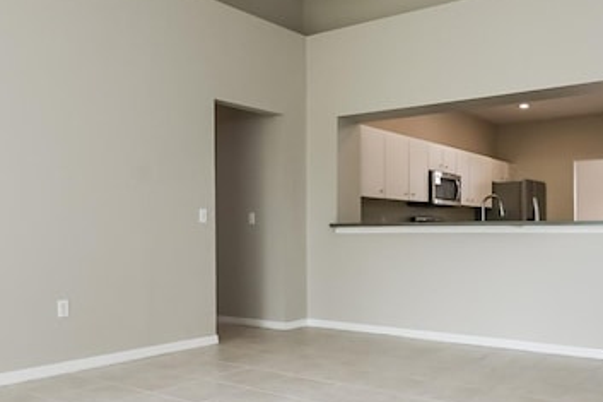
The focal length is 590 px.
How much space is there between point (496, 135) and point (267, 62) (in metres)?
5.39

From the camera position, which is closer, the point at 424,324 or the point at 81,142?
the point at 81,142

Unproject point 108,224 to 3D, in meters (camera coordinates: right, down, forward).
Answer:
(-1.35, 0.17, 4.36)

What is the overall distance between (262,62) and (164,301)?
2.31 metres

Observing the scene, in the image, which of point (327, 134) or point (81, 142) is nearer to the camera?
point (81, 142)

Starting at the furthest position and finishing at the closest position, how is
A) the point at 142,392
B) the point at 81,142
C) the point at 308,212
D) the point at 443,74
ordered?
the point at 308,212
the point at 443,74
the point at 81,142
the point at 142,392

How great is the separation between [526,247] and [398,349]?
4.24 feet

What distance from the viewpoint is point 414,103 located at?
5164mm

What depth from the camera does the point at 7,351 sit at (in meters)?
3.83

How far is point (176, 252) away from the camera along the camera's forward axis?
189 inches

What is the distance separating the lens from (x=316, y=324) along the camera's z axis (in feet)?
19.0

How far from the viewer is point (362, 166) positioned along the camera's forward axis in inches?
249

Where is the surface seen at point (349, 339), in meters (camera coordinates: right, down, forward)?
(0.42, 1.20, 5.06)

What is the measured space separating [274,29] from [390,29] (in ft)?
3.60

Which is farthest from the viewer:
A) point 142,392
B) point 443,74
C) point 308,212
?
point 308,212

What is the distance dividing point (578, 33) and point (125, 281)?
3.81 metres

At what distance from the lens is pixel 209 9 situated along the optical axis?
506 centimetres

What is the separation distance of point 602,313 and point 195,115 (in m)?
3.50

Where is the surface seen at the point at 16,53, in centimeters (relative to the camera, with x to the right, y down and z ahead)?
(-176, -91, 393)

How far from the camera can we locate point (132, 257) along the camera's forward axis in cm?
450

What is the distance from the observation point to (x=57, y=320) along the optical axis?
4.06m

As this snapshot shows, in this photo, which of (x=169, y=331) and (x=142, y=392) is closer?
(x=142, y=392)

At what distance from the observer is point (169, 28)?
4786mm
